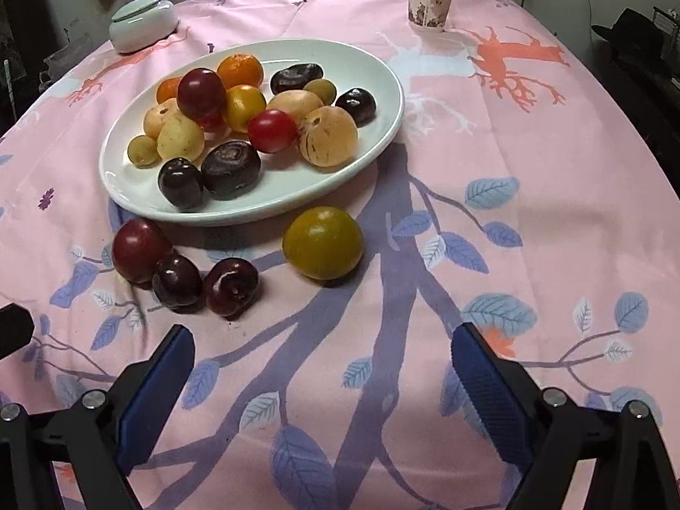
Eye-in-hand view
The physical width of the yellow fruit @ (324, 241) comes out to 3.9 cm.
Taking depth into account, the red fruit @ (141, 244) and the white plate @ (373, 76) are 23.1 cm apart.
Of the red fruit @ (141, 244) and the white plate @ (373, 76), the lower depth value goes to the red fruit.
